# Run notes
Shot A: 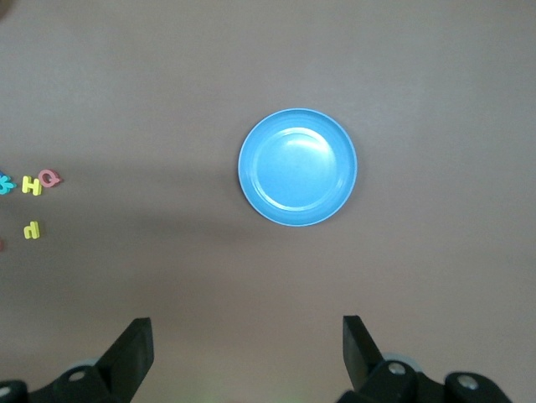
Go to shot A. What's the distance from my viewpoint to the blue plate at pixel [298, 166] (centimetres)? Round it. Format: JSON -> {"estimate_cm": 56}
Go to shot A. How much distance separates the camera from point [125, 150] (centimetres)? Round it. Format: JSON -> {"estimate_cm": 57}
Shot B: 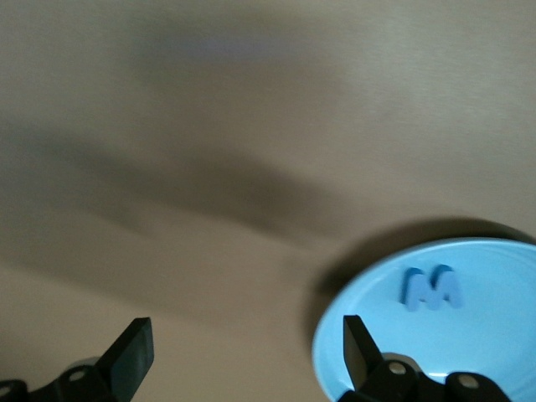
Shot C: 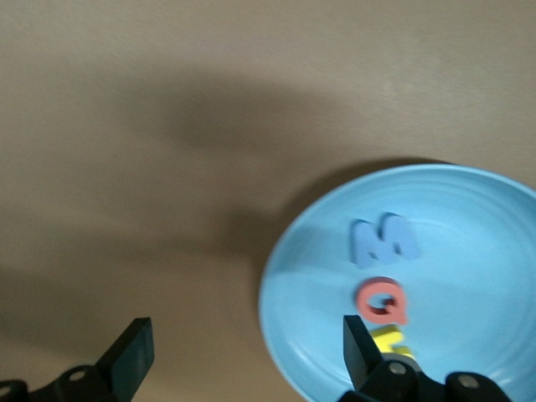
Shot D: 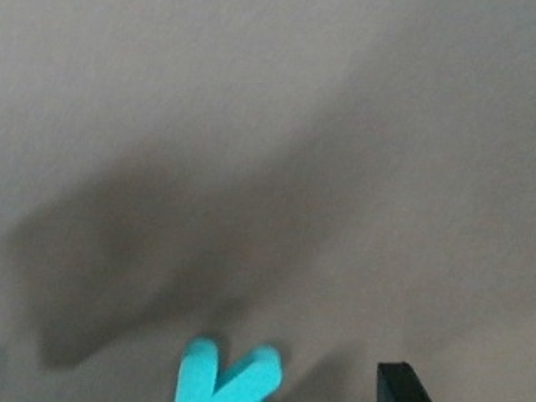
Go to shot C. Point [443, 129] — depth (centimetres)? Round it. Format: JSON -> {"estimate_cm": 19}
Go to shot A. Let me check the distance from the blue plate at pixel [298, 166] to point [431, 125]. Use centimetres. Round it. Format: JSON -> {"estimate_cm": 23}
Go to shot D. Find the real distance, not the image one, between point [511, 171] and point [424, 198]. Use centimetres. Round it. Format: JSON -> {"estimate_cm": 2}
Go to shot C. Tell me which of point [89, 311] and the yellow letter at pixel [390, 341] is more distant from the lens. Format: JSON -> {"estimate": "point [89, 311]"}
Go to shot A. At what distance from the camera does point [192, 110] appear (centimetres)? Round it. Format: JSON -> {"estimate_cm": 56}
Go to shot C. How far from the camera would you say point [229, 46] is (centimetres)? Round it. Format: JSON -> {"estimate_cm": 19}
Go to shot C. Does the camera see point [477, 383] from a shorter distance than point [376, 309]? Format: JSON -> {"estimate": true}
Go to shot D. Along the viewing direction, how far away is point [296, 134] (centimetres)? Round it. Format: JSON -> {"estimate_cm": 16}
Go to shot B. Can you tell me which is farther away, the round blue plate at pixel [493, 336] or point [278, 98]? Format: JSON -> {"estimate": "round blue plate at pixel [493, 336]"}
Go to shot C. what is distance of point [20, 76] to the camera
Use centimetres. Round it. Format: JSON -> {"estimate_cm": 22}
